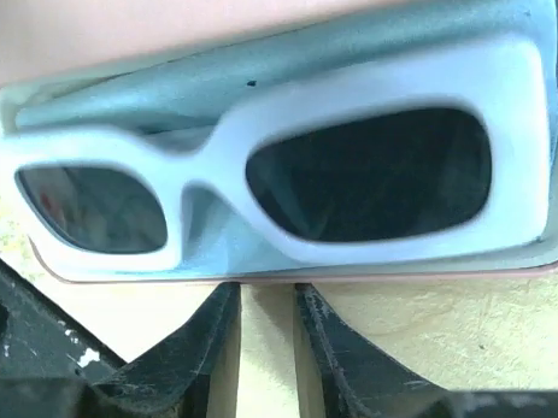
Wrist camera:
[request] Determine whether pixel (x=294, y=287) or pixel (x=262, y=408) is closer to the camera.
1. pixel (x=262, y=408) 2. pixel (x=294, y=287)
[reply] 2
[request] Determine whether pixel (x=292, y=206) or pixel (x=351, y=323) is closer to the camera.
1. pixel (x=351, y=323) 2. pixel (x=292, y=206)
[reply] 2
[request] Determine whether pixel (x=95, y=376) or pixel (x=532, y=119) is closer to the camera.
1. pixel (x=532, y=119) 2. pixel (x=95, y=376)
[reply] 1
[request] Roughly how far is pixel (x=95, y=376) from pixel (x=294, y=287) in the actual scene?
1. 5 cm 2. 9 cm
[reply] 2
